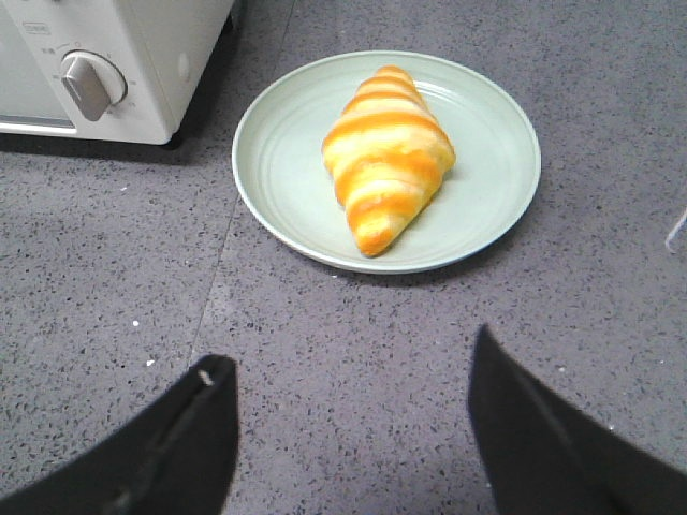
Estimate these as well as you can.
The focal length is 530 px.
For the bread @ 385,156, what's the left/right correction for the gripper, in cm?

It's 2.2 cm to the right.

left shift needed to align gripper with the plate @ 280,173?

yes

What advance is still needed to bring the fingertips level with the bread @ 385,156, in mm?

About 213 mm along the axis.

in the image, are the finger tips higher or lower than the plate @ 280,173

The finger tips are lower in the image.

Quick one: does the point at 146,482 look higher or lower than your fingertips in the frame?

In the frame, the point at 146,482 appears lower than the fingertips.

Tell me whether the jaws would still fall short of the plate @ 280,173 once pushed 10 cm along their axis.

yes

